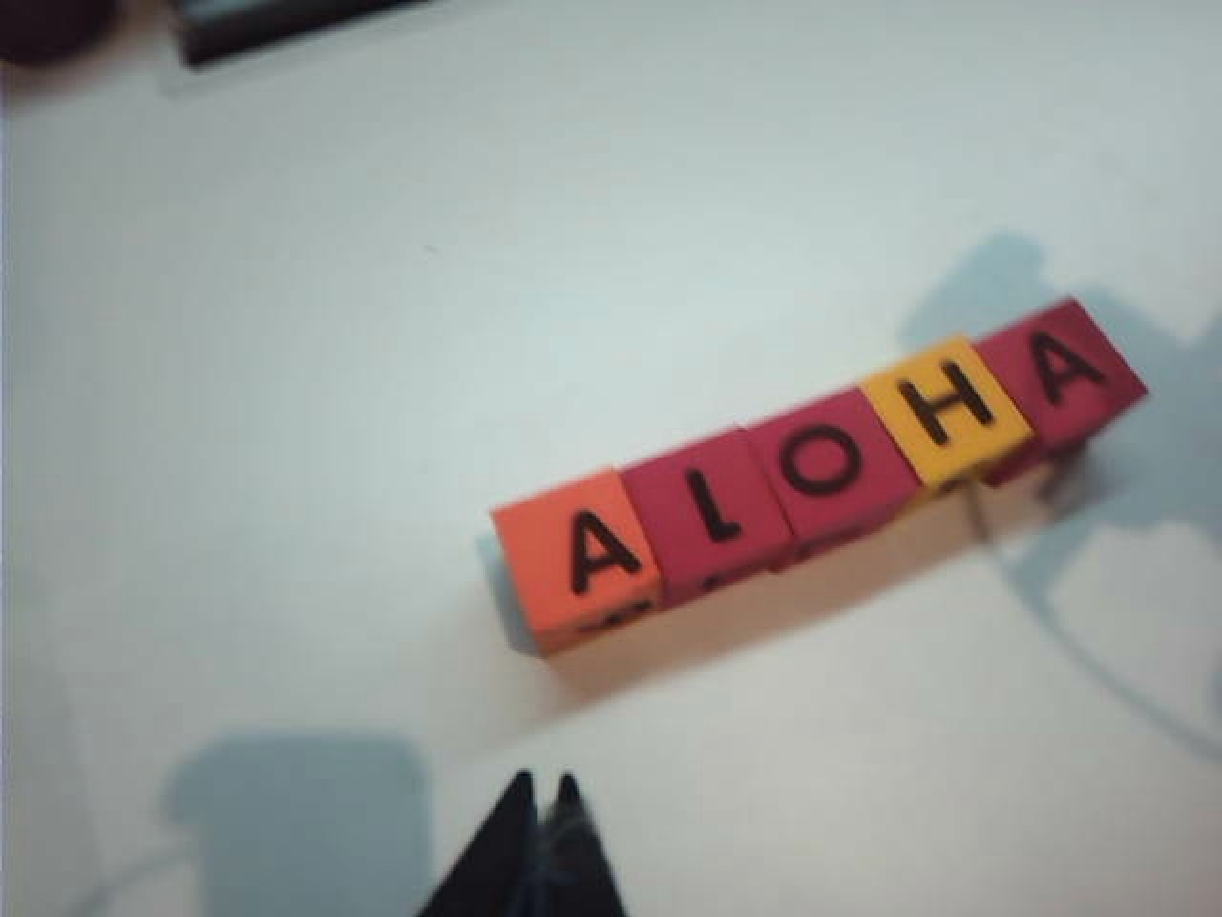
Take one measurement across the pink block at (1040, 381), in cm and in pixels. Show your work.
True size ≈ 5.3 cm
Edges: (1012, 325), (1073, 448)
Size in the image = √((1073 − 1012)² + (448 − 325)²) = 137 px
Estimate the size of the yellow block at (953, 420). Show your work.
True size ≈ 5.0 cm
Edges: (913, 356), (983, 468)
Size in the image = √((983 − 913)² + (468 − 356)²) = 132 px
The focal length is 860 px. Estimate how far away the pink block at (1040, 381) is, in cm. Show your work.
Distance = focal length × true size ÷ size in the image = 860 × 5.3 ÷ 137 = 33.3 cm
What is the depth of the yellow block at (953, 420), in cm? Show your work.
Distance = focal length × true size ÷ size in the image = 860 × 5.0 ÷ 132 = 32.6 cm
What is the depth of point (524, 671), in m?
0.345
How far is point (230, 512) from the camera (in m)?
0.371
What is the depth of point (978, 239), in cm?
42.2
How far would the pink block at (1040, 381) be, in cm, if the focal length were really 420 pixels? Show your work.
Distance = focal length × true size ÷ size in the image = 420 × 5.3 ÷ 137 = 16.2 cm
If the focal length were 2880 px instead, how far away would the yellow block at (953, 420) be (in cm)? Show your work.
Distance = focal length × true size ÷ size in the image = 2880 × 5.0 ÷ 132 = 109.1 cm
